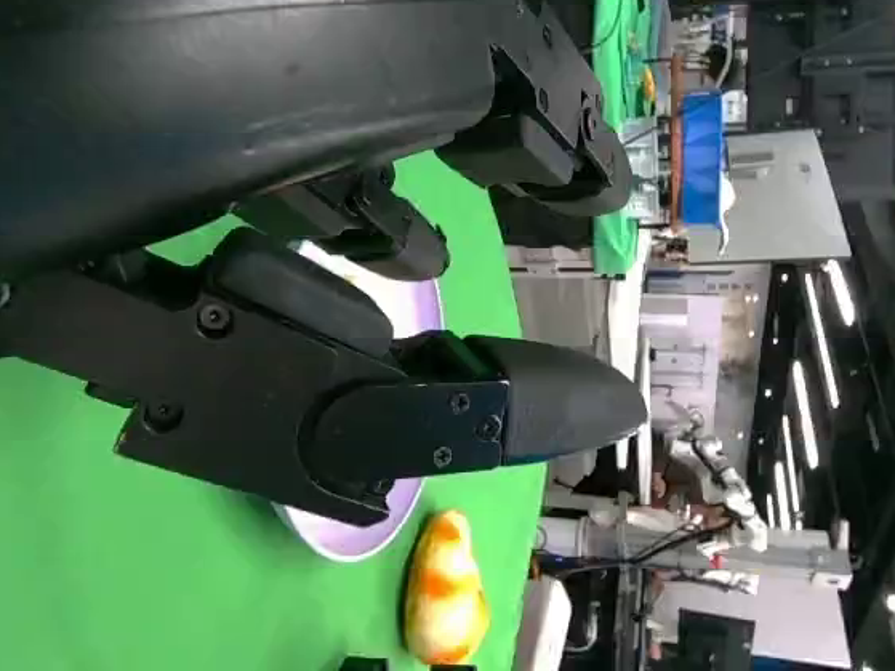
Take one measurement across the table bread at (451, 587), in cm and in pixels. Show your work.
Actual span: about 5.6 cm
Edges: (405, 587), (484, 587)
Span in the image = 484 - 405 = 79 px
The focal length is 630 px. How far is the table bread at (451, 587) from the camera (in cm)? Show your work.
Distance = focal length * actual span / span in the image = 630 * 5.6 / 79 = 44.7 cm
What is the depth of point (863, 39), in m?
2.203
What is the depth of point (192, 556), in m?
0.244
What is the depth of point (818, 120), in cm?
224.4
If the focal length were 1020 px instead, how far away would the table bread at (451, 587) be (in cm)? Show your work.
Distance = focal length * actual span / span in the image = 1020 * 5.6 / 79 = 72.3 cm
